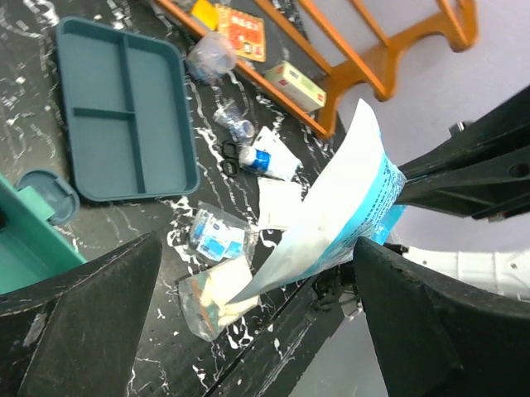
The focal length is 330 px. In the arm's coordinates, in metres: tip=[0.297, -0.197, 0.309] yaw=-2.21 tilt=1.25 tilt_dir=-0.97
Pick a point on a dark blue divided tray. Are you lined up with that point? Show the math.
Dark blue divided tray: at (122, 78)
Where the gripper would land if lowered straight down: (255, 241)
Error right in the picture ≈ 0.024 m (measured in the arm's xy plane; from this camera angle, the point appears left of the landing spot)
Error up in the picture ≈ 0.238 m
Picture right, in the arm's axes = (cos(yaw), sin(yaw)) = (cos(-2.21), sin(-2.21)) = (-0.597, -0.803)
Picture up, in the arm's axes = (-sin(yaw), cos(yaw)) = (0.803, -0.597)
Move = error right × picture right + error up × picture up = 0.024 × (-0.597, -0.803) + 0.238 × (0.803, -0.597) = (0.177, -0.161) m
New position = tip + move = (0.297, -0.197) + (0.177, -0.161) = (0.474, -0.358) m
Length of the move = √(0.177² + (-0.161)²) = 0.239 m
Lined up (within 0.02 m)? 0.239 ≥ 0.02, so no
